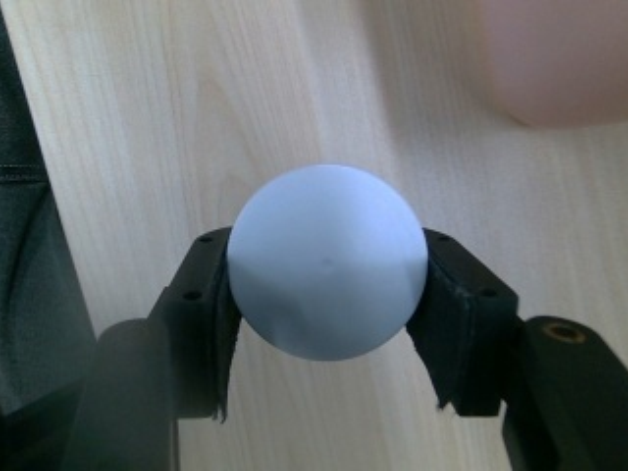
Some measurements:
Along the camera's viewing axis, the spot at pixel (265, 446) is 0.182m out.
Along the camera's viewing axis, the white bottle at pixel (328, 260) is 0.082m out.
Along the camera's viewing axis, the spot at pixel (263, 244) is 0.083m out.
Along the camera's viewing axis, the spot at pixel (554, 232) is 0.165m out.
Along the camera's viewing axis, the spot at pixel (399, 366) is 0.174m out.
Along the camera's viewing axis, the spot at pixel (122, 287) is 0.170m out.
